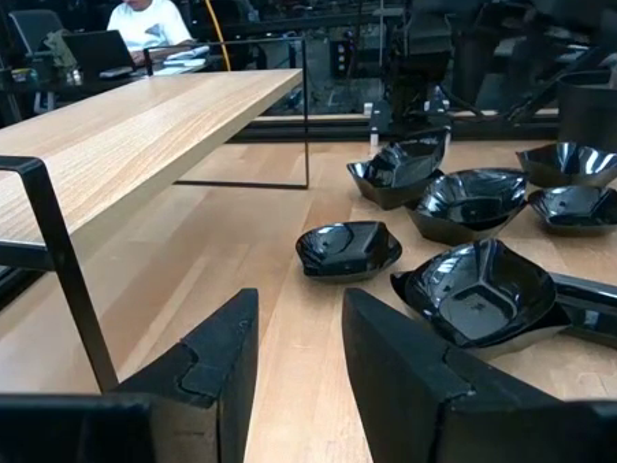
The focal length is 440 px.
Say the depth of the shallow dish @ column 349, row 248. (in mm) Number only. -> 385
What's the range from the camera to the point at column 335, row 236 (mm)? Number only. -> 401
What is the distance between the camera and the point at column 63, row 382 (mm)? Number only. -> 286
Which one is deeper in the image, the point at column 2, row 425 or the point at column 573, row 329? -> point at column 573, row 329
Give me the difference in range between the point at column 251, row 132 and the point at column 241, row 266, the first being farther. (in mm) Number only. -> 377
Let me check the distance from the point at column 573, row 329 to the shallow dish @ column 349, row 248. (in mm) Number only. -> 167
